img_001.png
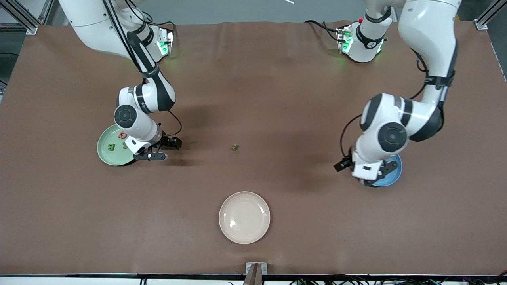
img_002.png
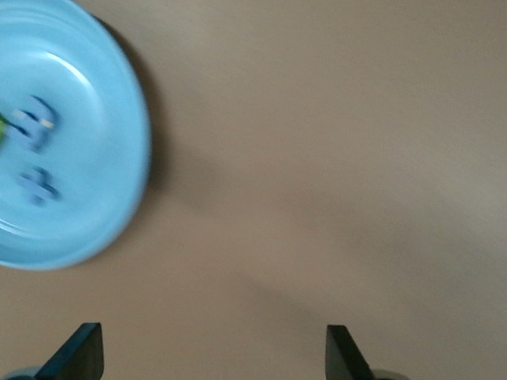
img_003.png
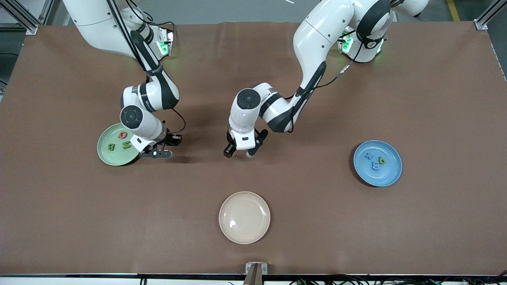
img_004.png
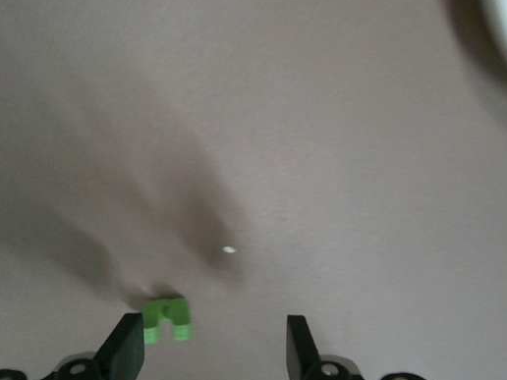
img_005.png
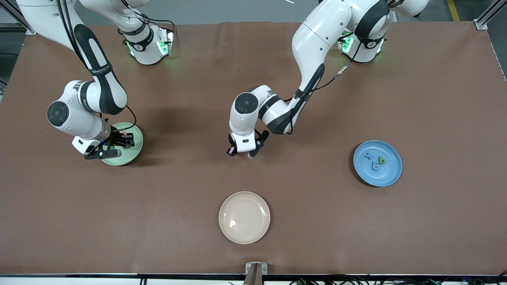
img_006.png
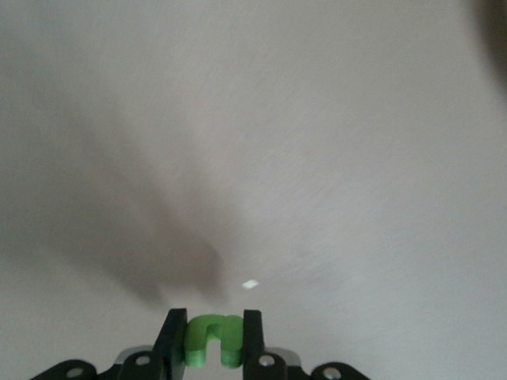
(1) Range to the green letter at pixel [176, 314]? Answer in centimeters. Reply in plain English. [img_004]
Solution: 17.3 centimeters, roughly.
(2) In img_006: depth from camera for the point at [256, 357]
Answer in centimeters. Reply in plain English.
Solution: 11.8 centimeters.
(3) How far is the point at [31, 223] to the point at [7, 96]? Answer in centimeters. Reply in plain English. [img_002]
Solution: About 9.6 centimeters.
